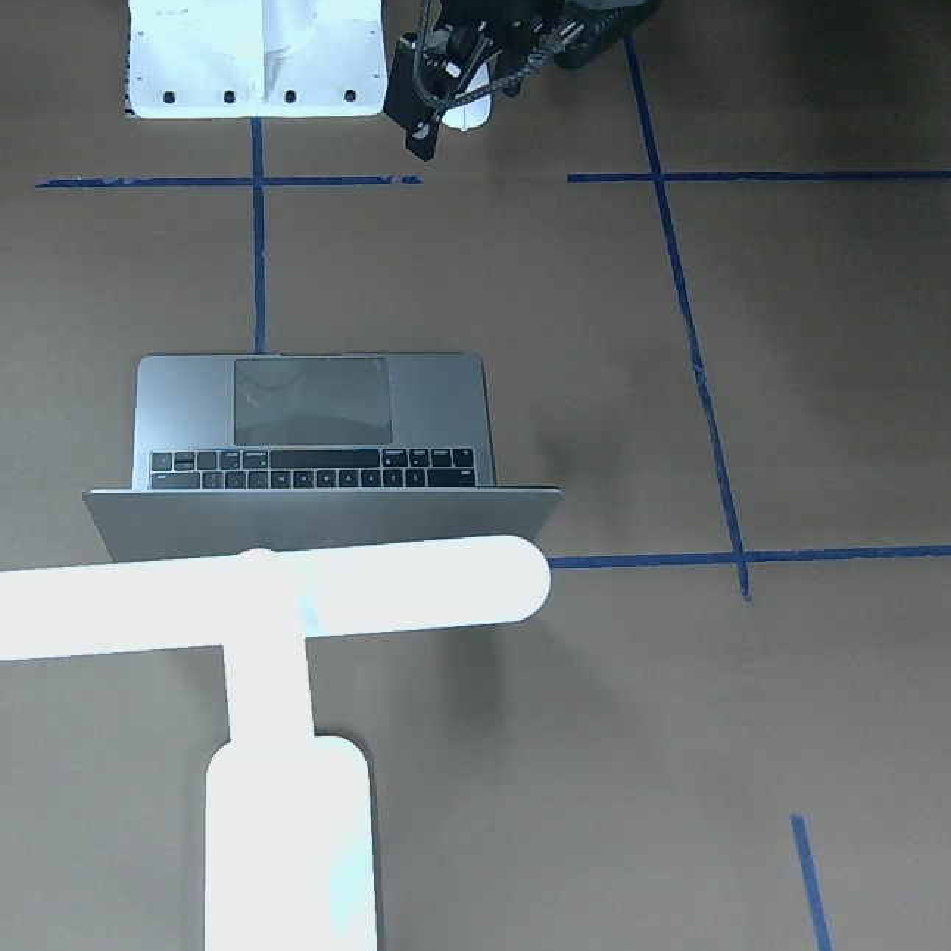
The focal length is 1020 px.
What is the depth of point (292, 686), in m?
0.449
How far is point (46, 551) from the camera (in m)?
0.836
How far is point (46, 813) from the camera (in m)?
0.752
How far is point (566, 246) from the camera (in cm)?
98.0
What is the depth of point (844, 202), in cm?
101.8
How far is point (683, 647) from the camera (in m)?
0.823
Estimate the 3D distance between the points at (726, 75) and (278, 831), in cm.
96.2
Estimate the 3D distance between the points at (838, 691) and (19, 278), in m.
0.789
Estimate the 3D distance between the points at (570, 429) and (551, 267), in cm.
17.0
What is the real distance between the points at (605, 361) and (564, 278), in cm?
9.5
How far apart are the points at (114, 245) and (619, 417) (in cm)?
49.7
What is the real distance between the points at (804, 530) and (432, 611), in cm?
53.5
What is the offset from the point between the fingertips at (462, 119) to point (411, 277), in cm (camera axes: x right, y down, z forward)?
-1.7, 6.8, 24.8
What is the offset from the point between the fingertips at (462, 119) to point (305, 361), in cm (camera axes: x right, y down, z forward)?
-11.6, 15.2, 19.6
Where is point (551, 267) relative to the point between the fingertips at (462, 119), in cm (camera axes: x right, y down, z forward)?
11.7, 5.7, 25.6
